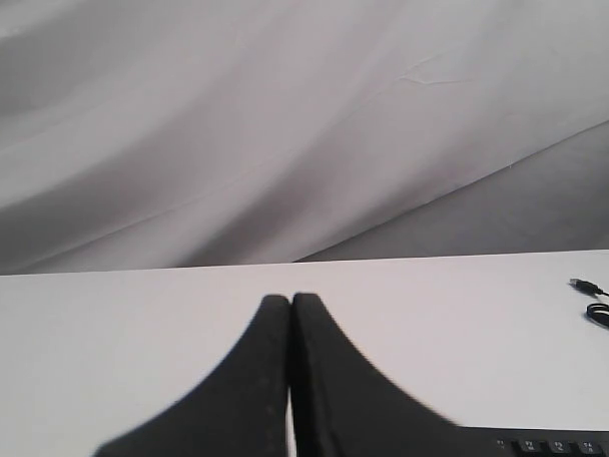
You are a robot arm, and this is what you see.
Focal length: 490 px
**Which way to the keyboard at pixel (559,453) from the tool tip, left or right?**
right

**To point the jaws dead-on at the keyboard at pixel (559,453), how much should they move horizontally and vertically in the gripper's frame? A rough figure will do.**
0.14 m right; 0.13 m down

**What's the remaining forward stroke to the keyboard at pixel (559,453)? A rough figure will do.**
0.10 m

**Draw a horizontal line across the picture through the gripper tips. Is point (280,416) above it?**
no

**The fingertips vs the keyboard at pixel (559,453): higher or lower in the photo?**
higher

